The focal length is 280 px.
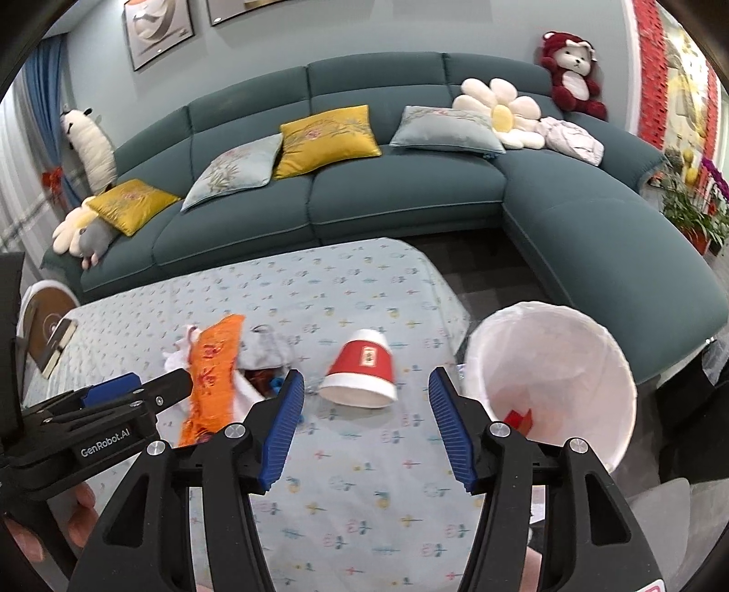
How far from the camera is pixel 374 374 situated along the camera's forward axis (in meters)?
0.30

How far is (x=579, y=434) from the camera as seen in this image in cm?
31.6

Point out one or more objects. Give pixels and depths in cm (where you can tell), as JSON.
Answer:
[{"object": "white-lined trash bin", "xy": [554, 378], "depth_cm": 38.8}, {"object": "orange wrapper", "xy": [212, 364], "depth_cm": 28.8}, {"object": "teal corner sofa", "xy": [410, 191], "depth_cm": 85.7}, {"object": "red scrap", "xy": [517, 419], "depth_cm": 44.9}, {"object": "book", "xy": [55, 342]}]

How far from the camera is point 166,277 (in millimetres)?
960

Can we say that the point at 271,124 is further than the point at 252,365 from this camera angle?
Yes

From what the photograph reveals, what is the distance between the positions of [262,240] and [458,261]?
773mm

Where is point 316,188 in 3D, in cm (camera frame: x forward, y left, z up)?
(91.0, 17.3, 40.8)

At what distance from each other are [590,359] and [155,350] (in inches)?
28.77

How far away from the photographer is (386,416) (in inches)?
11.83

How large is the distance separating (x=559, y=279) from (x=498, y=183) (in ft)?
1.45

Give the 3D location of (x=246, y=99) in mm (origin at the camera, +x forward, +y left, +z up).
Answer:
(1084, 626, 1085)

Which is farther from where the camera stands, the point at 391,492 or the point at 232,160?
the point at 232,160

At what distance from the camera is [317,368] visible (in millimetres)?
357

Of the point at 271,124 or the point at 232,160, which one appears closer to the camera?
the point at 232,160

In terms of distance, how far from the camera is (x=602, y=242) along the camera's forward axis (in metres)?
0.50

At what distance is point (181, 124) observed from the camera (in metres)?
1.09

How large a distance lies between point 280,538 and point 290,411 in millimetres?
238

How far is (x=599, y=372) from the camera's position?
11.67 inches
